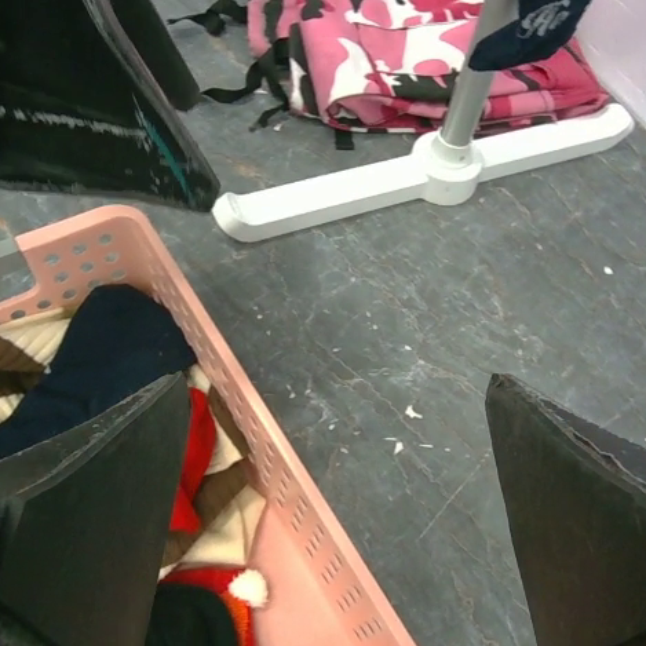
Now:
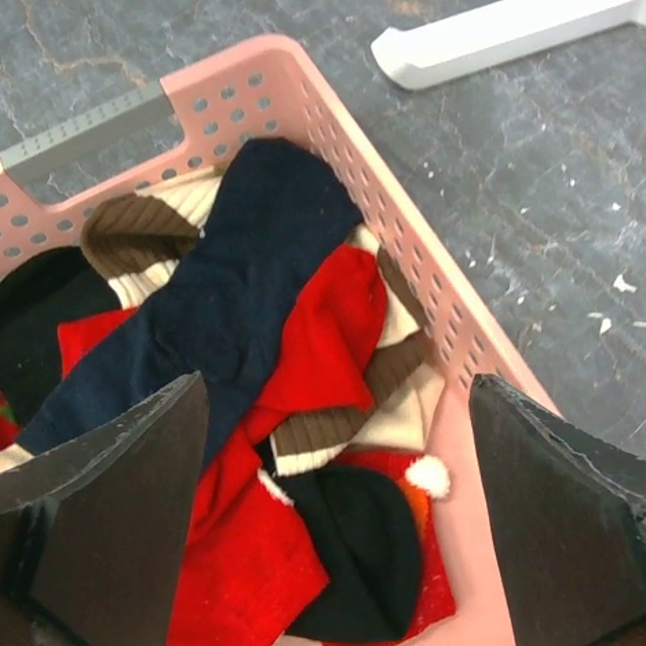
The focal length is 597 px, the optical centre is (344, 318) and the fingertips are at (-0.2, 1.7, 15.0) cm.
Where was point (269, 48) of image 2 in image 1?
[117, 216]
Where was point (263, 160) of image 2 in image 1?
[110, 304]
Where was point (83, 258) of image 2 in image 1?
out of view
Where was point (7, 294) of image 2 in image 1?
out of view
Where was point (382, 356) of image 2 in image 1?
[210, 481]
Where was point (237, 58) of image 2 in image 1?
[89, 223]
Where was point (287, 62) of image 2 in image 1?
[133, 227]
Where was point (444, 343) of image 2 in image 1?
[263, 470]
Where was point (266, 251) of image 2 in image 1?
[109, 386]
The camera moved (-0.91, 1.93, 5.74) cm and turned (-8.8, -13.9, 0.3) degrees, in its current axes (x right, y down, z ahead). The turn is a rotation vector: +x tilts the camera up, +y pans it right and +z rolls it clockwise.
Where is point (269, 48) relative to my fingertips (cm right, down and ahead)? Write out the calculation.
Match in image 1: (117, 216)
Lens distortion: small
Without the rotation = (117, 216) rotated by (8.8, 13.9, -0.3) degrees = (266, 128)
Shift in y = 128 - 48 = 80 px
Pixels from centre = 128 - 318 = -190 px
Depth = (focal length * move down - pixels from centre * move ahead) / shift = (597 * 1.93 - (-190) * 5.74) / 80 = (1152.21 - (-1090.6)) / 80 = 2242.81 / 80 = 28.0 cm
Right of the camera = (x - centre x) * depth / focal length = (269 - 344) * 28.0 / 597 = -3.5 cm
Down from the camera = (y - centre y) * depth / focal length = (48 - 318) * 28.0 / 597 = -12.7 cm
Offset = (right, down, depth) - fingertips = (-3.5, -12.7, 28.0) - (-0.2, 1.7, 15.0) = (-3.3, -14.4, 13.0) cm
Between the fingers? no
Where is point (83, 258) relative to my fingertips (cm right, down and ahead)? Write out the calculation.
Match in image 1: out of view, so can't triangulate
Depth by eye ≈ 31.3 cm
Right of the camera = (x - centre x) * depth / focal length = (83 - 344) * 31.3 / 597 = -13.7 cm
Down from the camera = (y - centre y) * depth / focal length = (258 - 318) * 31.3 / 597 = -3.1 cm
Offset = (right, down, depth) - fingertips = (-13.7, -3.1, 31.3) - (-0.2, 1.7, 15.0) = (-13.5, -4.8, 16.3) cm
Between the fingers? no
